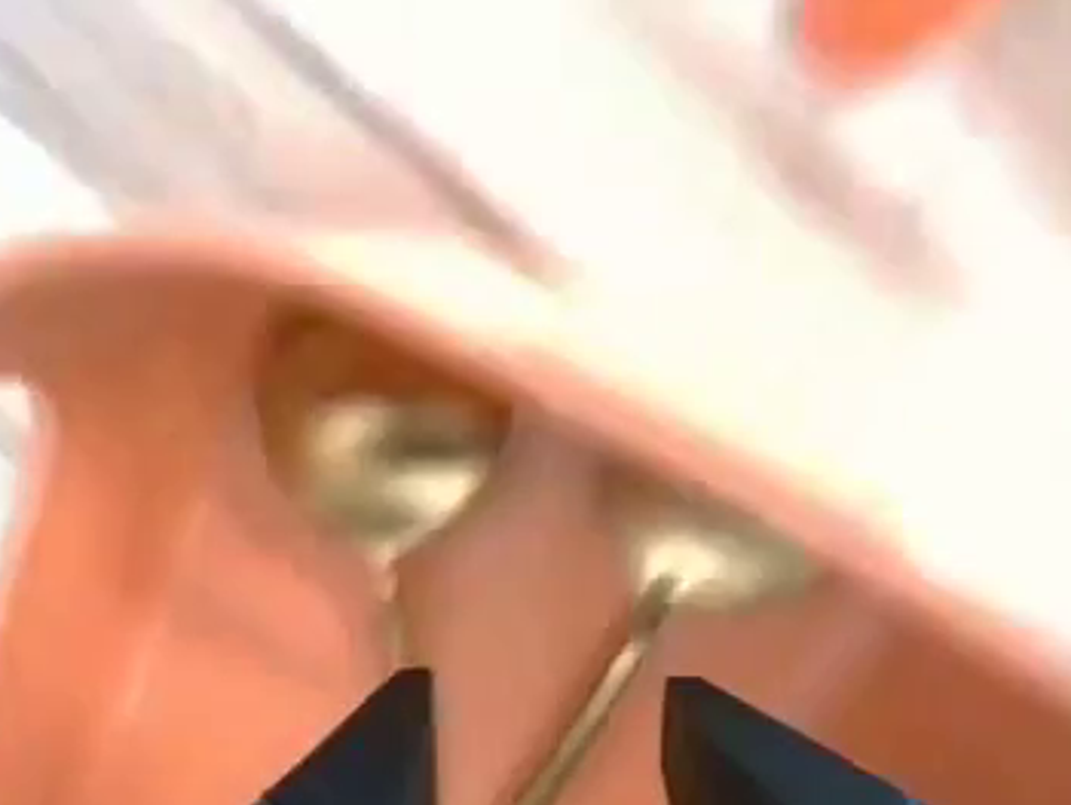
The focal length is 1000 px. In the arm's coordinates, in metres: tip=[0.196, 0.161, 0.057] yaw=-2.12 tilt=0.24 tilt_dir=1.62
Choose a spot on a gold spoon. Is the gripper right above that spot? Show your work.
Gold spoon: pixel (711, 561)
Spot straight below the gripper: (622, 467)
Offset right in the picture ≈ 0.016 m
Offset up in the picture ≈ -0.017 m
Picture right, in the arm's axes = (cos(yaw), sin(yaw)) = (cos(-2.12), sin(-2.12)) = (-0.522, -0.853)
Picture up, in the arm's axes = (-sin(yaw), cos(yaw)) = (0.853, -0.522)
Move = offset right × picture right + offset up × picture up = 0.016 × (-0.522, -0.853) + (-0.017) × (0.853, -0.522) = (-0.023, -0.005) m
Target = tip + move = (0.196, 0.161) + (-0.023, -0.005) = (0.173, 0.156) m
Length of the move = √((-0.023)² + (-0.005)²) = 0.024 m
Lined up (within 0.02 m)? 0.024 ≥ 0.02, so no
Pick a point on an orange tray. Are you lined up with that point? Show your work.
Orange tray: pixel (179, 653)
Spot straight below the gripper: (622, 467)
Offset right in the picture ≈ -0.084 m
Offset up in the picture ≈ -0.046 m
Picture right, in the arm's axes = (cos(yaw), sin(yaw)) = (cos(-2.12), sin(-2.12)) = (-0.522, -0.853)
Picture up, in the arm's axes = (-sin(yaw), cos(yaw)) = (0.853, -0.522)
Move = offset right × picture right + offset up × picture up = -0.084 × (-0.522, -0.853) + (-0.046) × (0.853, -0.522) = (0.005, 0.096) m
Target = tip + move = (0.196, 0.161) + (0.005, 0.096) = (0.201, 0.257) m
Length of the move = √(0.005² + 0.096²) = 0.096 m
Lined up (within 0.02 m)? 0.096 ≥ 0.02, so no
